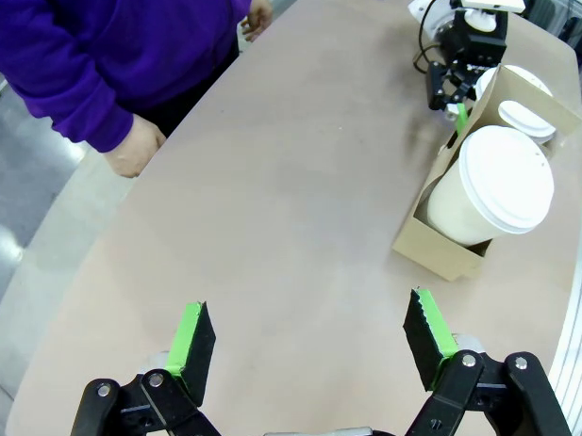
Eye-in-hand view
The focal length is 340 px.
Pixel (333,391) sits 0.331 m from the camera.
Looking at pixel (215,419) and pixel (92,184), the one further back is pixel (92,184).
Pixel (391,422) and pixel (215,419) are 0.192 m apart.
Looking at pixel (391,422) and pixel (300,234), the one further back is pixel (300,234).
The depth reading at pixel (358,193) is 0.421 m.
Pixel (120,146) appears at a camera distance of 0.468 m.
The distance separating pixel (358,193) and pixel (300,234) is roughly 0.091 m.
